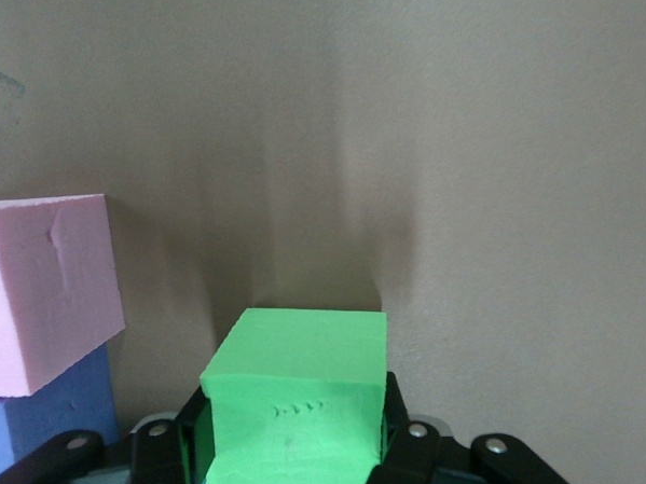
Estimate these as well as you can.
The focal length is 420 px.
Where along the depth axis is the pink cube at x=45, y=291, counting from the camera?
14.5 cm or so.
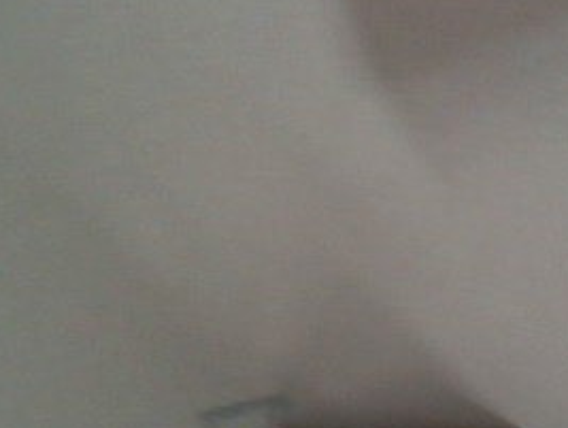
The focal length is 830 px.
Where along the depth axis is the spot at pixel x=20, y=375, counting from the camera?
18.6 cm or so.
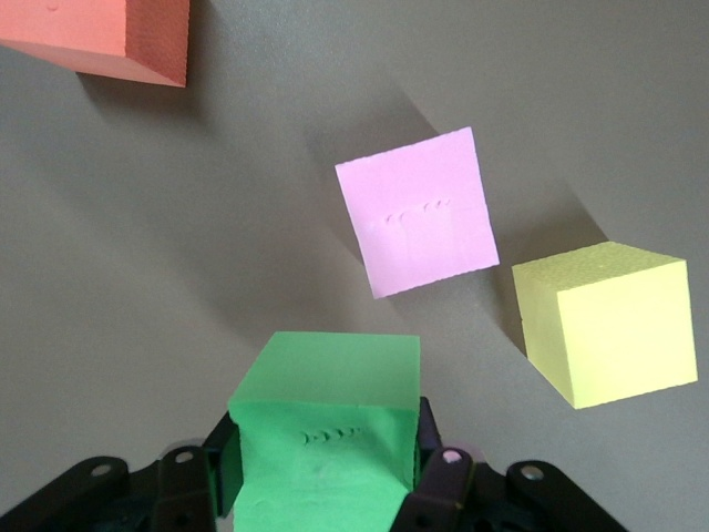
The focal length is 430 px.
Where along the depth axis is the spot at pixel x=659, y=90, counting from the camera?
23.5 cm or so.
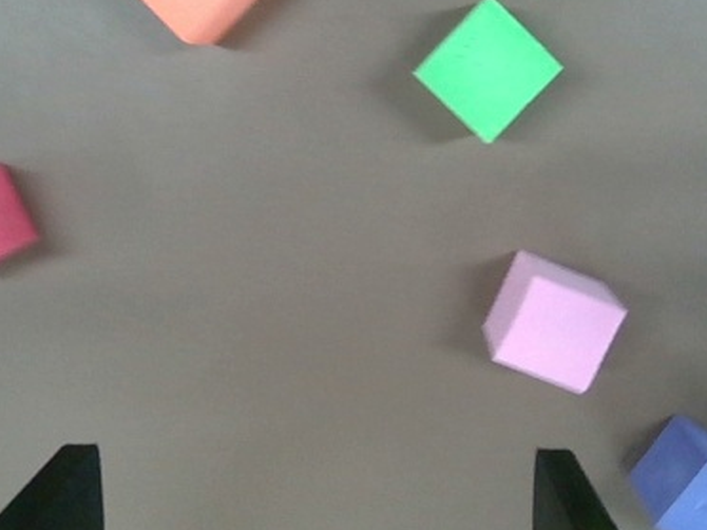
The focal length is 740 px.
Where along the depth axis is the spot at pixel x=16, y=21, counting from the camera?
48.6 cm or so.
